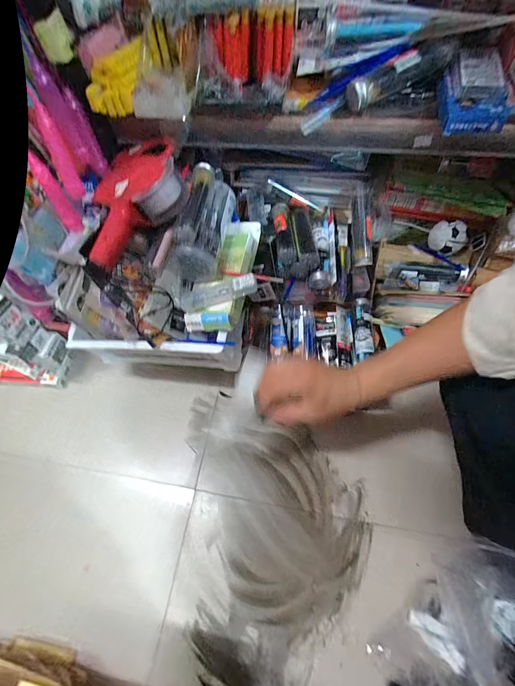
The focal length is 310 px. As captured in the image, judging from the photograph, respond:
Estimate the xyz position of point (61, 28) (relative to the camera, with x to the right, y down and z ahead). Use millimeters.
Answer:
(-234, -376, 369)

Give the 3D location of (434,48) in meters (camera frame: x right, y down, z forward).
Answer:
(0.212, -0.354, 0.371)

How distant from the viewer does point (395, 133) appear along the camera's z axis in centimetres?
41.1

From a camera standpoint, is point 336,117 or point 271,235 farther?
point 271,235

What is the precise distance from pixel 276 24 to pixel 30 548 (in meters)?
0.847

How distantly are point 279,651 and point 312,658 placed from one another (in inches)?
1.84

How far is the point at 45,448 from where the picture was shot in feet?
2.025

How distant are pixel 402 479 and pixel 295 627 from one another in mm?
282

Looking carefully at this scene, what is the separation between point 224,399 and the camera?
635 mm

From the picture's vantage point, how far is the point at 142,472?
57.7 centimetres

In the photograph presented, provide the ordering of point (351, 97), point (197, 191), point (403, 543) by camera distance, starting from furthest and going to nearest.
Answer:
point (403, 543), point (197, 191), point (351, 97)

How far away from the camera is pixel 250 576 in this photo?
0.493 metres

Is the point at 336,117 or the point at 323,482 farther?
the point at 323,482

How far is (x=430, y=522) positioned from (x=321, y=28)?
0.737 metres

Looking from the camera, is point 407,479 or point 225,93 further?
point 407,479

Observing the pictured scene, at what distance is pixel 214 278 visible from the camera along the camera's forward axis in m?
0.482

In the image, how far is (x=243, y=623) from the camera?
46.7 centimetres

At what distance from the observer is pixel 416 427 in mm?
571

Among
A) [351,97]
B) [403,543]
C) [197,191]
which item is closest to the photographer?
[351,97]

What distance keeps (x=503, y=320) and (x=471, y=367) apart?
56 mm

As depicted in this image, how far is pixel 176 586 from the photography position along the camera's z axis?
0.493 meters

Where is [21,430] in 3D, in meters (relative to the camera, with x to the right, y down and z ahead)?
(-0.486, 0.180, 0.637)

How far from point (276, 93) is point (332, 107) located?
74mm
